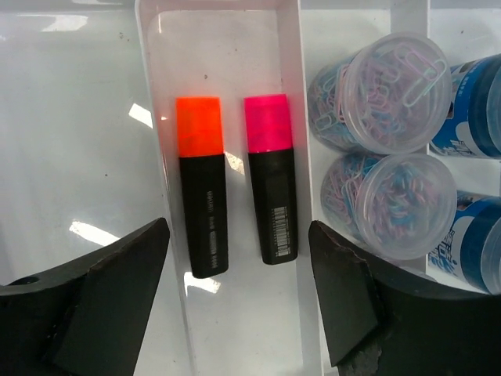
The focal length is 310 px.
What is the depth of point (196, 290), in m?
0.200
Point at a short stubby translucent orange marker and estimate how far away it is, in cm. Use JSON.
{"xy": [197, 113], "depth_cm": 16.4}
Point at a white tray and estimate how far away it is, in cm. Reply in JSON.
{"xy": [82, 154], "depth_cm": 17.1}
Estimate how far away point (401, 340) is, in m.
0.061
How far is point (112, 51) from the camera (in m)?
0.166
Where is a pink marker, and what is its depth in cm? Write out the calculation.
Location: (267, 111)
Endpoints: (266, 96), (280, 263)
Size in the image = √((280 − 266)² + (263 − 96)²) = 168 px
Real size ≈ 10.3 cm
Depth = focal length × real size / size in the image = 310 × 10.3 / 168 = 19.0 cm
